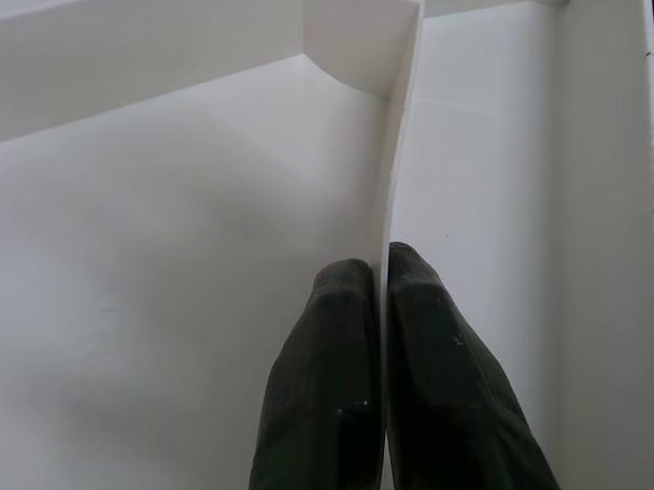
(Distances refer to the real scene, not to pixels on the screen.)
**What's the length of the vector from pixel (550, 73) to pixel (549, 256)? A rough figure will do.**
Estimated: 3 in.

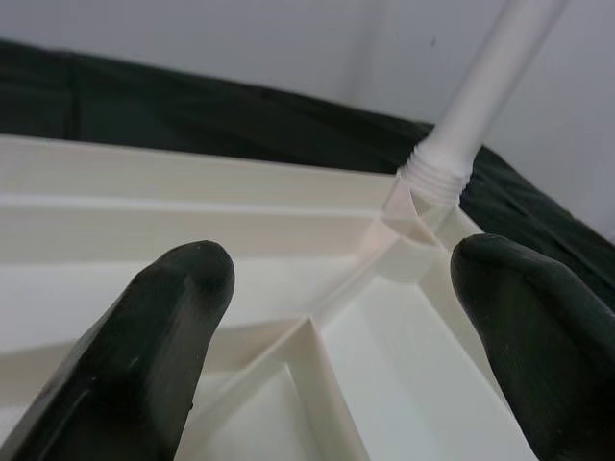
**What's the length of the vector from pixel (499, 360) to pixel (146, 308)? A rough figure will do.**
Estimated: 3 in.

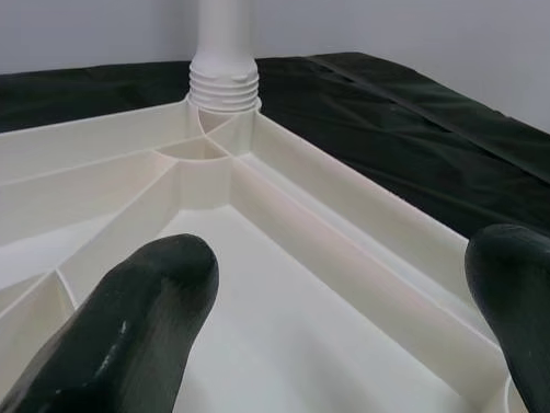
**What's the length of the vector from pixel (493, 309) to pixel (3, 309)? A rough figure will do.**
Estimated: 6 in.

